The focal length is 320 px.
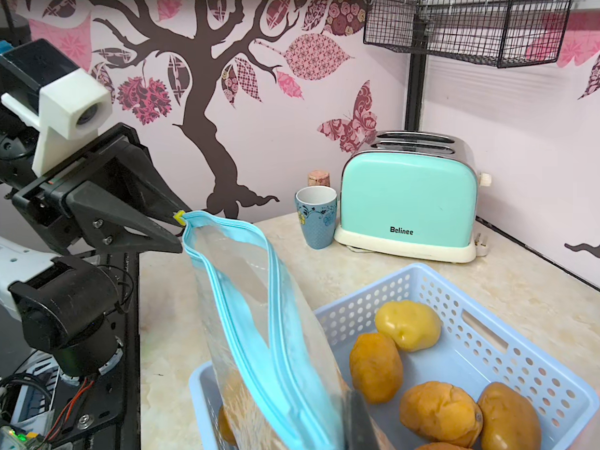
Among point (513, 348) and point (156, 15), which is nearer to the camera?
point (513, 348)

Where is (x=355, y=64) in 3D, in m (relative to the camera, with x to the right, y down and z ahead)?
(0.137, -0.358, 0.768)

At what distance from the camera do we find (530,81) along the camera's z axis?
0.568 meters

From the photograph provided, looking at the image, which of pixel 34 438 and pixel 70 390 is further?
pixel 70 390

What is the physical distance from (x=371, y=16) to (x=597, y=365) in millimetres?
741

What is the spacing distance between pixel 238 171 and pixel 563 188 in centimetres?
68.1

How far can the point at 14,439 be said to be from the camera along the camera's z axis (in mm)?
394

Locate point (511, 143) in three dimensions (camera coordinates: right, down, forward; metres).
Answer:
(0.447, -0.161, 0.630)

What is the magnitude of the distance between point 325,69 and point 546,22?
43.6 cm

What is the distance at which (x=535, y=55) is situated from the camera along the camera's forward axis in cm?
52.3

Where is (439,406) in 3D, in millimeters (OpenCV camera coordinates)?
(143, 172, 310)

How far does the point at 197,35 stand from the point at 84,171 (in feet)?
1.542

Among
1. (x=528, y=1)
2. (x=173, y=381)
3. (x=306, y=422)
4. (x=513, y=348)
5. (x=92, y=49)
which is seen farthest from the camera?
(x=92, y=49)

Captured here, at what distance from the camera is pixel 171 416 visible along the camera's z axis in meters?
0.414

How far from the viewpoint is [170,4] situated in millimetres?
614

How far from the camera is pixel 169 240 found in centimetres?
28.0

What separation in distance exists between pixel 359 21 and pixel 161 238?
674mm

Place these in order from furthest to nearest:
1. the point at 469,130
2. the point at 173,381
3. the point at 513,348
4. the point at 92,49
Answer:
the point at 469,130 → the point at 92,49 → the point at 173,381 → the point at 513,348

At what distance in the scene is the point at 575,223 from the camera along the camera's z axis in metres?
0.543

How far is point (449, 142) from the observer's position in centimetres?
59.0

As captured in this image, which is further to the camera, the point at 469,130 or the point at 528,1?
the point at 469,130

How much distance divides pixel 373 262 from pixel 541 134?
0.400 m

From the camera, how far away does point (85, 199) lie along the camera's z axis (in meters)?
0.269
